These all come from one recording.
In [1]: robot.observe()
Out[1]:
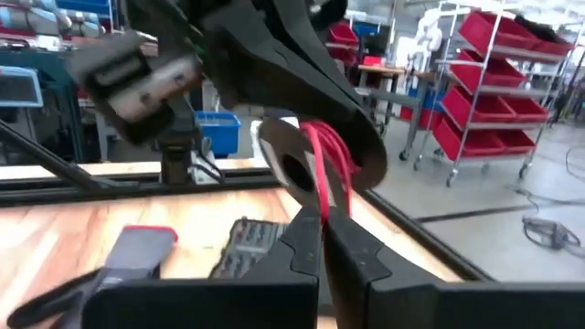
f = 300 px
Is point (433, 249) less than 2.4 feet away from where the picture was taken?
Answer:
yes
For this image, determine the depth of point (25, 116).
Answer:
roughly 6.3 feet
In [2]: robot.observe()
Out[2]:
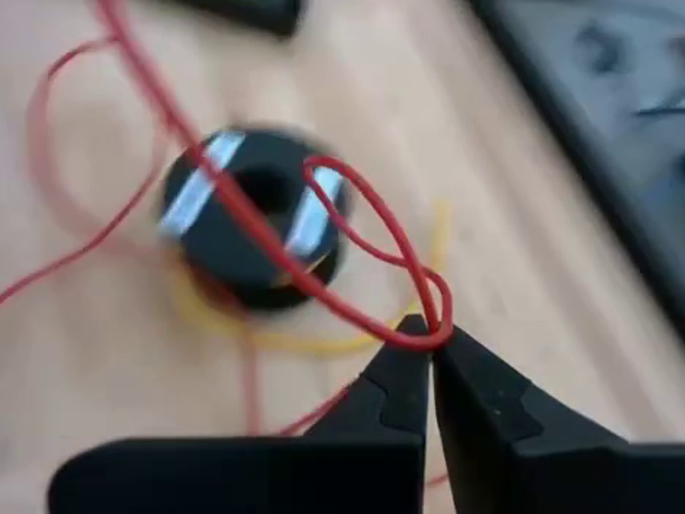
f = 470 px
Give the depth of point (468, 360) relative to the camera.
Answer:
roughly 0.3 feet
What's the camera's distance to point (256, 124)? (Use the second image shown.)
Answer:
roughly 0.8 feet
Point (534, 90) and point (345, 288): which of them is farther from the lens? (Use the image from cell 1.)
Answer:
point (534, 90)
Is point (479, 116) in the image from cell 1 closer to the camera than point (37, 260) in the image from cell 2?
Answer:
no
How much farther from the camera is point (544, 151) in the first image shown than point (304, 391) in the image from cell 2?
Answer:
13.3 feet
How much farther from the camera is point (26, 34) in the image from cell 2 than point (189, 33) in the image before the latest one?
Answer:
0.2 feet
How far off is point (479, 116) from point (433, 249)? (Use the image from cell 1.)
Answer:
roughly 9.0 feet
